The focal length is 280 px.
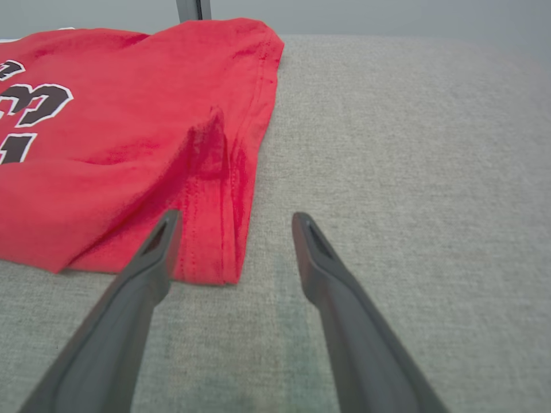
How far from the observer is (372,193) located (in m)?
0.159

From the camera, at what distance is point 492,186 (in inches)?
6.73

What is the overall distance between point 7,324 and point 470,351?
19.1 cm

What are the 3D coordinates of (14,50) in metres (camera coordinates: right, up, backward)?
(-0.240, 0.145, -0.221)

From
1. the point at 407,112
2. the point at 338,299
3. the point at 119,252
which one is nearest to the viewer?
the point at 338,299

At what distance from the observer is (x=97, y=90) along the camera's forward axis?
19.0 cm

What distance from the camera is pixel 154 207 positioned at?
0.131m

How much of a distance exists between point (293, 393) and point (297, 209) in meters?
0.081

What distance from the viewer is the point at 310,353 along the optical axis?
0.368 feet

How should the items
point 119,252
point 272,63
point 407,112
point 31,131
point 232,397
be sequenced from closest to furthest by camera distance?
point 232,397
point 119,252
point 31,131
point 407,112
point 272,63

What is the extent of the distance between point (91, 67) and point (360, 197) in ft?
0.759

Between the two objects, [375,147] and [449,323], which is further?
[375,147]

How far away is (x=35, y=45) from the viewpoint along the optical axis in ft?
0.713

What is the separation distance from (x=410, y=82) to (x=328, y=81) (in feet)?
0.215

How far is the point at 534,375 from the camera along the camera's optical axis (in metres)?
0.115

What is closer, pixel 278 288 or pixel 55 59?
pixel 278 288

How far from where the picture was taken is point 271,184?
156mm

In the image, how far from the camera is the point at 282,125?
0.607 feet

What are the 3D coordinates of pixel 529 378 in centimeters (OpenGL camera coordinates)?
(9.7, -6.6, -11.4)

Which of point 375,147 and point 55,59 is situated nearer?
point 375,147

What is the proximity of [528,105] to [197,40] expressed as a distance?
0.272 m

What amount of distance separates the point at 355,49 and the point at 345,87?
0.076m

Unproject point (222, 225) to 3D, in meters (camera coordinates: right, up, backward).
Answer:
(-0.026, -0.009, -0.133)
